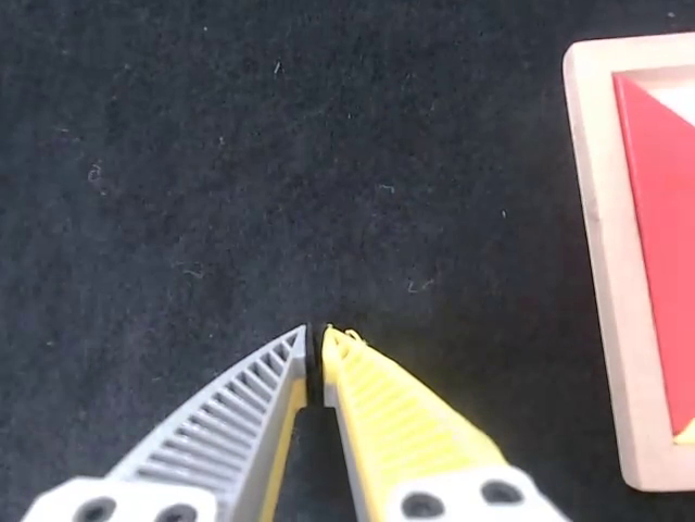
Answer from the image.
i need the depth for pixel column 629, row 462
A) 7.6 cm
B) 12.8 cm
B

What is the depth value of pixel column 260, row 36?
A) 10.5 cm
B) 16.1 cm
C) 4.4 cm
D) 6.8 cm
B

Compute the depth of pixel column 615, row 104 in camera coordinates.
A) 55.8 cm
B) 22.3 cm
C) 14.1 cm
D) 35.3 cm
C

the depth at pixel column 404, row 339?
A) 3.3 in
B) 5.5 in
B

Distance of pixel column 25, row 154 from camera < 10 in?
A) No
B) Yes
B

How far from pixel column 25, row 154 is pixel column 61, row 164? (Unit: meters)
0.013 m

